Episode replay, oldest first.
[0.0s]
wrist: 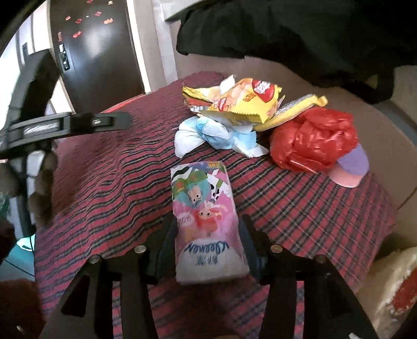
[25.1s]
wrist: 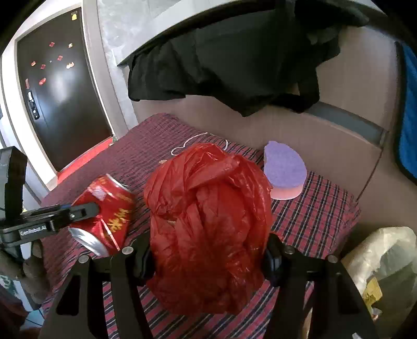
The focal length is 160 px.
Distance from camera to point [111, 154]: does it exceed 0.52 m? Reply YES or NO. NO
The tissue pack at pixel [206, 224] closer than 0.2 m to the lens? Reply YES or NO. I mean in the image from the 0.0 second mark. YES
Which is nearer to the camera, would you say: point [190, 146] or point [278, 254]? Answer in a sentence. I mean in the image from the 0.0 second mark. That's point [278, 254].
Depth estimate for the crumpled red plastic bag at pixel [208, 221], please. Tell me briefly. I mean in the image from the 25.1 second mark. Looks like 0.071 m.
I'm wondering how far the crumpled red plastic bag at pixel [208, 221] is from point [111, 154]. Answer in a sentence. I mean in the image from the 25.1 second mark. It comes to 0.433 m.
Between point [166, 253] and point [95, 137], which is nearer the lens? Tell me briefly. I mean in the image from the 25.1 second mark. Point [166, 253].
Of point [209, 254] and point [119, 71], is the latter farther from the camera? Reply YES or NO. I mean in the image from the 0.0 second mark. YES
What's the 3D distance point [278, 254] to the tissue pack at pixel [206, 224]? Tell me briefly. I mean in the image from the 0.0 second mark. approx 0.061 m
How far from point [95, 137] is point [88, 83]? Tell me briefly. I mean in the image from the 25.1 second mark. approx 0.746 m
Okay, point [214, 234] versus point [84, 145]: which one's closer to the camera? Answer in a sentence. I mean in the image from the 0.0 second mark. Point [214, 234] sits closer.
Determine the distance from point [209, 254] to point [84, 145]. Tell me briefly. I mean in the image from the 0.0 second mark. Somewhere around 0.349 m.
